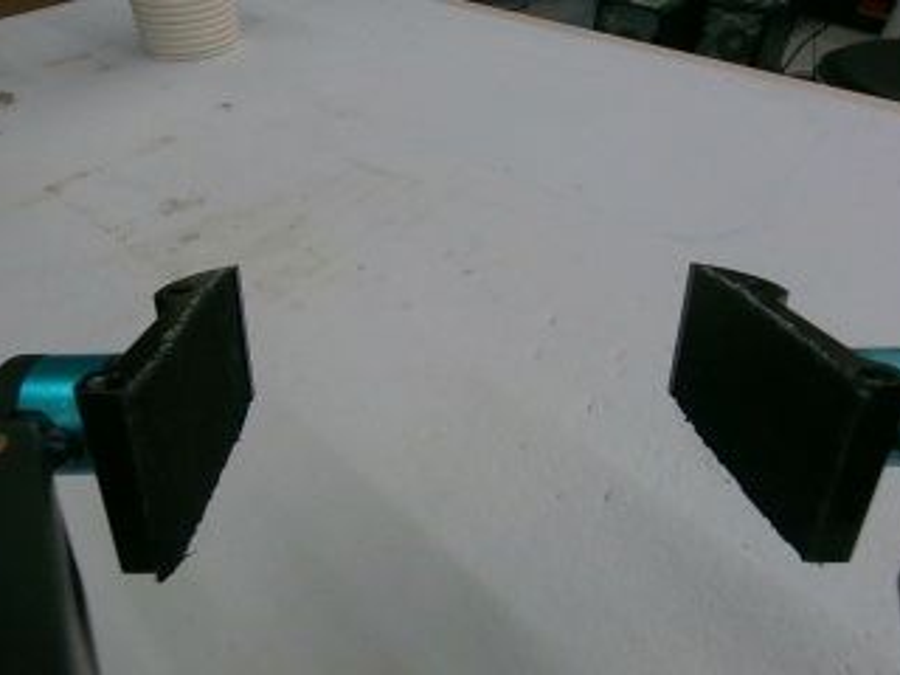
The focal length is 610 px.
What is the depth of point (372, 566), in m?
0.164
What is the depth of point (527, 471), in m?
0.184
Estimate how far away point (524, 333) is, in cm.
22.6
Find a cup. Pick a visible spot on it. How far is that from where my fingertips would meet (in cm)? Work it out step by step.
Where the fingertips would meet: at (461, 372), depth ≈ 11.2 cm
Cup: at (187, 29), depth ≈ 42.8 cm
Forward = object depth − fingertip depth = 42.8 − 11.2 = 31.6 cm
Right of the fingertips ≈ -16.8 cm
Down from the fingertips ≈ -22.3 cm
Distance = √(forward² + right² + down²) = √(31.6² + (-16.8)² + (-22.3)²) = 42.2 cm
